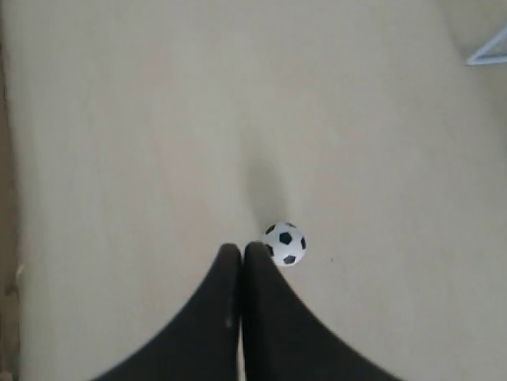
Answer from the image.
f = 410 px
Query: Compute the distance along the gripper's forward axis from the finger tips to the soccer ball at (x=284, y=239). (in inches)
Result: 7.2
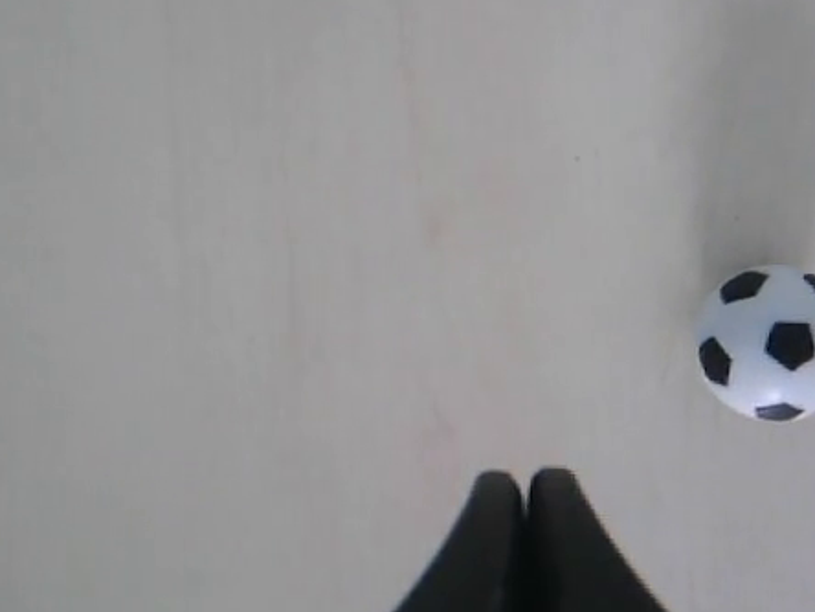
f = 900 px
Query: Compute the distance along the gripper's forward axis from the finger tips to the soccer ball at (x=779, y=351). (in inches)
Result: 2.9
